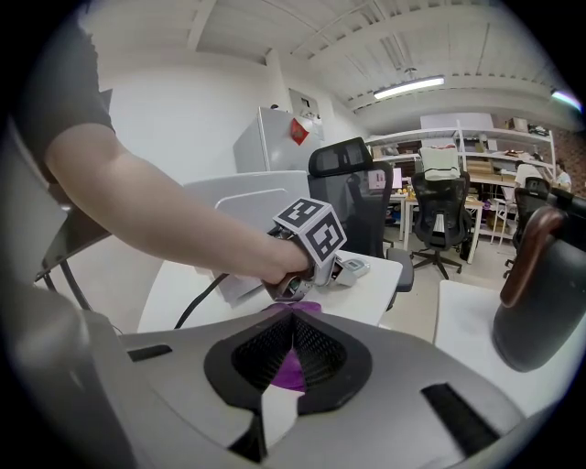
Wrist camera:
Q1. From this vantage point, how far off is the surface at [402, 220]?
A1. roughly 194.1 cm

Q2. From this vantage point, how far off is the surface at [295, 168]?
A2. roughly 85.2 cm

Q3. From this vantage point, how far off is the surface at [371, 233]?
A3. roughly 64.2 cm

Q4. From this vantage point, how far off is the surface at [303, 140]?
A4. roughly 84.7 cm

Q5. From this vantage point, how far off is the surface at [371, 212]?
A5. roughly 62.7 cm

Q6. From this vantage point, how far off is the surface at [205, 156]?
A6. roughly 92.3 cm

